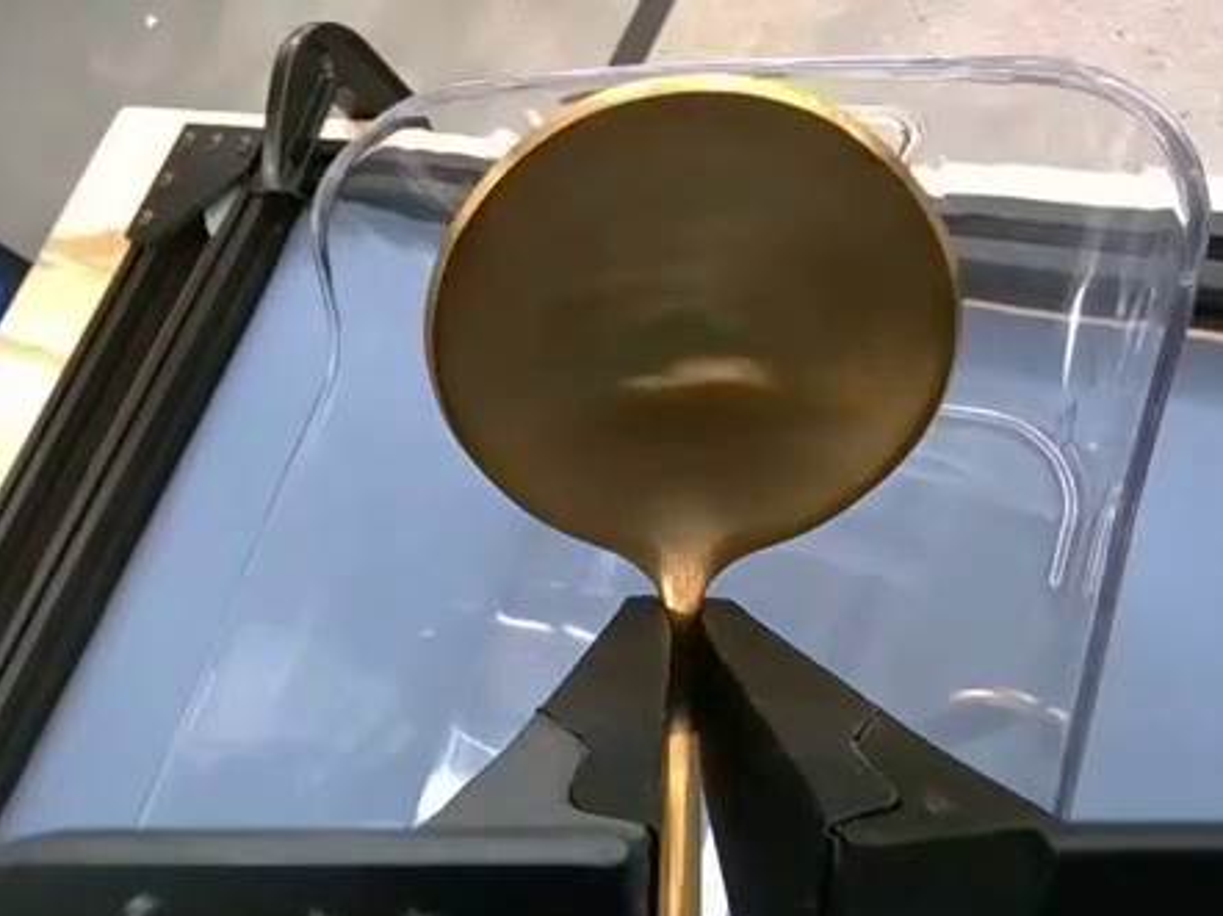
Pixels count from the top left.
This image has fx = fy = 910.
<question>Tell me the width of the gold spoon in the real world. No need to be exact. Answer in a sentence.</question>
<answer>I'd say 0.06 m.</answer>
